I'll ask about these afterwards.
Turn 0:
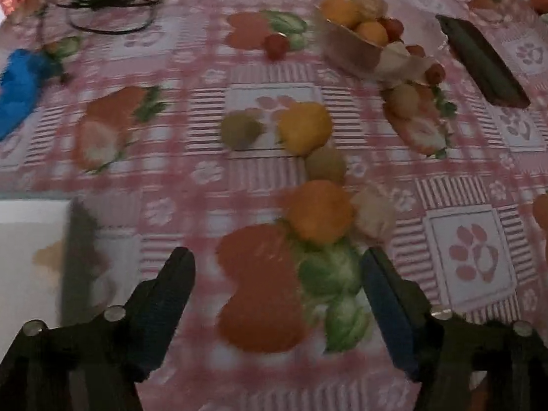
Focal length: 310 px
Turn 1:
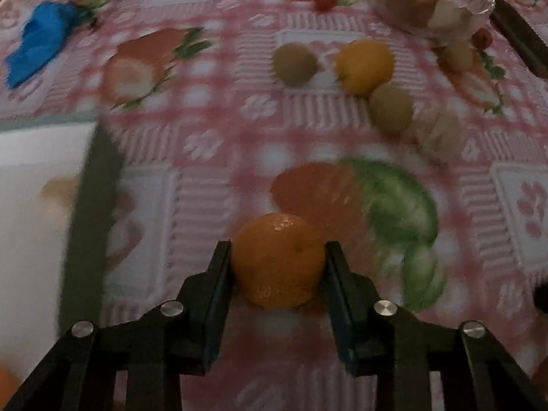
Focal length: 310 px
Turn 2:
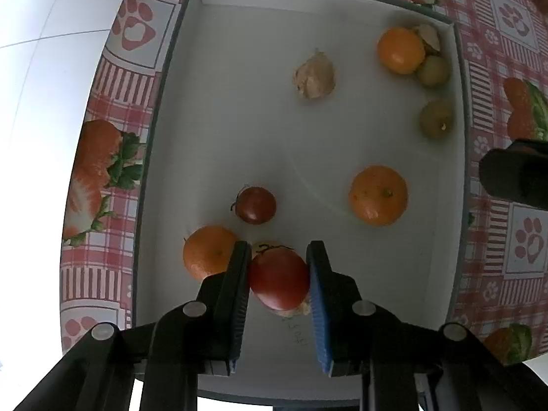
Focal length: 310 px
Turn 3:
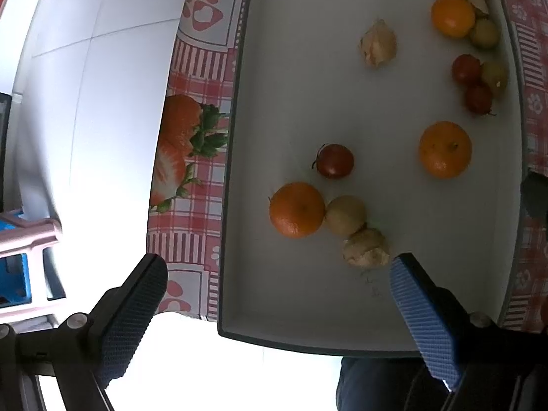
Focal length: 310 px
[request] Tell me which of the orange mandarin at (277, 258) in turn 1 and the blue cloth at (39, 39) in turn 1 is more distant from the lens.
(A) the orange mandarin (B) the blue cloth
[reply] B
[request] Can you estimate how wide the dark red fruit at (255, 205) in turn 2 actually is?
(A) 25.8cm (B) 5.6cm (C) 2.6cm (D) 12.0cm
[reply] C
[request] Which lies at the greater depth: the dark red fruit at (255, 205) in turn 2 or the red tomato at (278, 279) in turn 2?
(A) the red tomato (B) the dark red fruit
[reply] B
